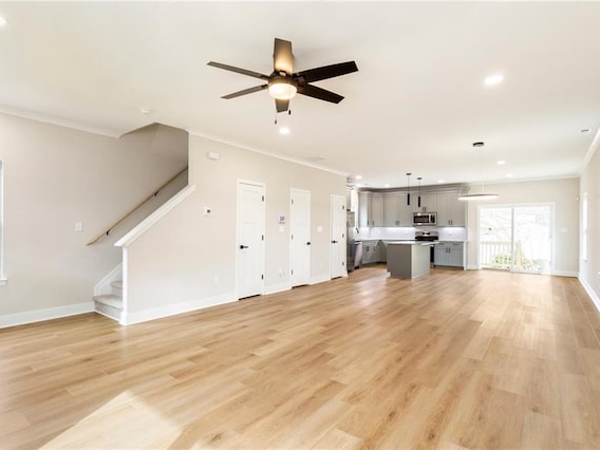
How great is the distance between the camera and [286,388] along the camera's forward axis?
2533 millimetres

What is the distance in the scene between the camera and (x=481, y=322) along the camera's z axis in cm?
435

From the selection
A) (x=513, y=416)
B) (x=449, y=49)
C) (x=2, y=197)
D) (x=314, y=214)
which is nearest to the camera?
(x=513, y=416)

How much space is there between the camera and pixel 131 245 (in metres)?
4.16

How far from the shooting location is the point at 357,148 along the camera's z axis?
5872 mm

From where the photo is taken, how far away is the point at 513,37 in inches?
96.5

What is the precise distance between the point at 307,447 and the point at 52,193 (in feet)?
15.7

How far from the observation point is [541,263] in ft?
30.4

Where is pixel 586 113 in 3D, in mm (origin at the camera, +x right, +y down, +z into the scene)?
(3684, -1432, 4063)

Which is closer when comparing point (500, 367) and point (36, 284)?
point (500, 367)

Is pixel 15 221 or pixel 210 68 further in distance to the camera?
pixel 15 221

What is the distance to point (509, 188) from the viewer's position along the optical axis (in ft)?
31.5

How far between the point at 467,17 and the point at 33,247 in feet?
18.3

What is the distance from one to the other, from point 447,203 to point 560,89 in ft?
24.8

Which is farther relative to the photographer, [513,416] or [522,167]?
[522,167]

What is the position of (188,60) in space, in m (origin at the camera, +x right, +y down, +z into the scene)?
(-1.02, -1.50, 2.83)

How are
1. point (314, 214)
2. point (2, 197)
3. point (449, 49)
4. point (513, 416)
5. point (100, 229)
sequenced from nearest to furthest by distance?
point (513, 416)
point (449, 49)
point (2, 197)
point (100, 229)
point (314, 214)

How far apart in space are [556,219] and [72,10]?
11241 millimetres

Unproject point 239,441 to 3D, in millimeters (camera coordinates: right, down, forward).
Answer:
(-373, 1322, 1894)

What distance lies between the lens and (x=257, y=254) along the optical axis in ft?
19.4

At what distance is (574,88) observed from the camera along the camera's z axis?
11.0ft

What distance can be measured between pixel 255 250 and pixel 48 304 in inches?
126

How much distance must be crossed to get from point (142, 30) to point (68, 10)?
47cm
